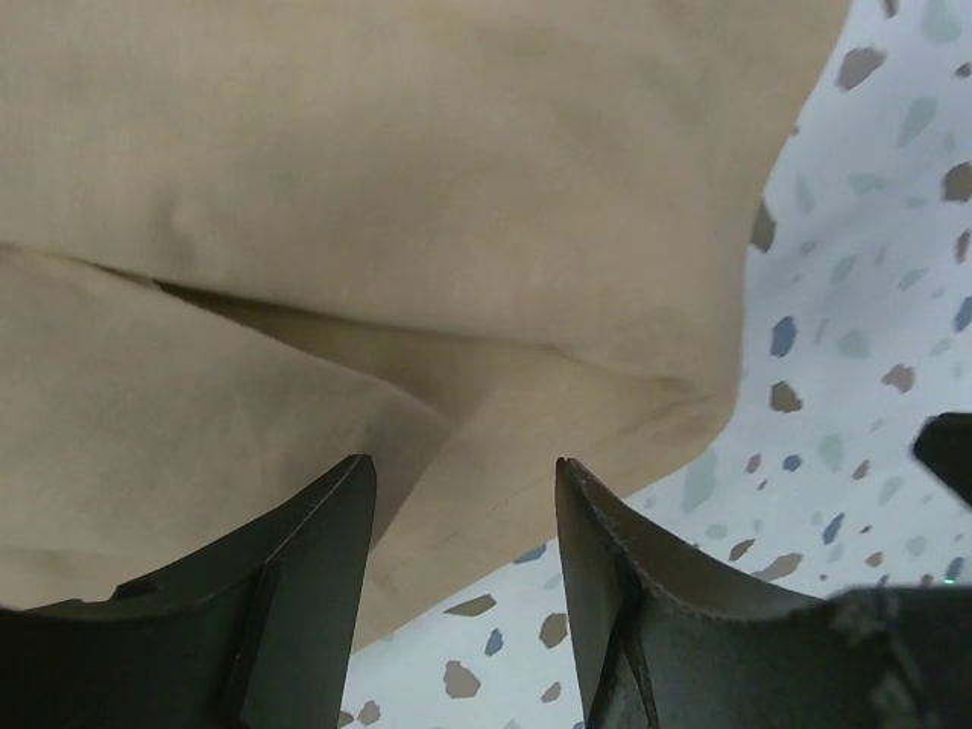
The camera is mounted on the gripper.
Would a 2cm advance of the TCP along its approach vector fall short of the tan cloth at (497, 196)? yes
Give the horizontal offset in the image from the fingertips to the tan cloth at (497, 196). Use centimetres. right by 0.9
